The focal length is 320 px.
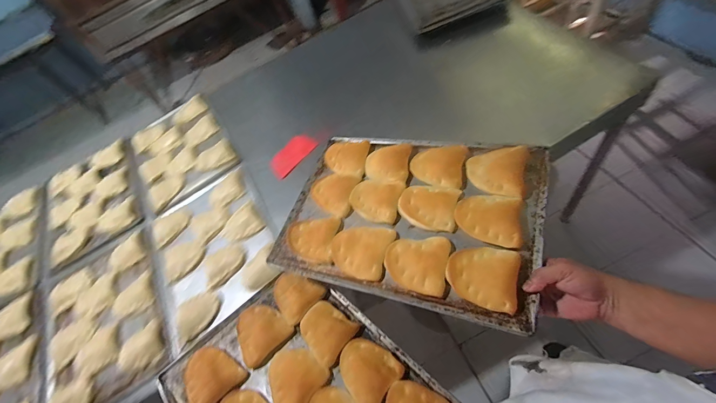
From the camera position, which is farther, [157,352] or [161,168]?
[161,168]

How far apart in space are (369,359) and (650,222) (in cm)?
155.2

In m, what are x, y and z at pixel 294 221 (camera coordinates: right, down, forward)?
(-0.129, 0.040, 0.653)

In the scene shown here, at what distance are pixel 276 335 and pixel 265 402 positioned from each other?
0.105m

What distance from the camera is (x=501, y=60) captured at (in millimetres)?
1194

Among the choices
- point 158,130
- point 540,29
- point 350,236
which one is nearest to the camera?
point 350,236

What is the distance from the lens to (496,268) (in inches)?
18.35

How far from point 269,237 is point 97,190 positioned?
73.5cm

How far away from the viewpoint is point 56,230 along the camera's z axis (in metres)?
1.071

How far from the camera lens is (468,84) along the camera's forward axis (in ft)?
4.271

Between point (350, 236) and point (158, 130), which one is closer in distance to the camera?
point (350, 236)

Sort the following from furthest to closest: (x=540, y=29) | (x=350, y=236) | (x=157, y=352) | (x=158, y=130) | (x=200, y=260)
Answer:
(x=158, y=130)
(x=540, y=29)
(x=200, y=260)
(x=157, y=352)
(x=350, y=236)

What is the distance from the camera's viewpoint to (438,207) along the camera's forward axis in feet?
1.801

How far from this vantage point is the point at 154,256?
93.2 cm

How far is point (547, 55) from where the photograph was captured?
3.556 ft

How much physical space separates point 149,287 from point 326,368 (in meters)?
0.604

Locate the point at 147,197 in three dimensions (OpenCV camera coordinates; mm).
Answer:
(-703, -14, 1071)

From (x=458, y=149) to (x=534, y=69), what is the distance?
2.582 feet

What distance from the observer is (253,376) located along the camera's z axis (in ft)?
1.847

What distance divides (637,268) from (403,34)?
1.423 meters

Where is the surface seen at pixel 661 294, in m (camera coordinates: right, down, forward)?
(0.368, 0.113, 0.388)

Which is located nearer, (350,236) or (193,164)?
(350,236)

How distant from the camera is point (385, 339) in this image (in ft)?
1.859
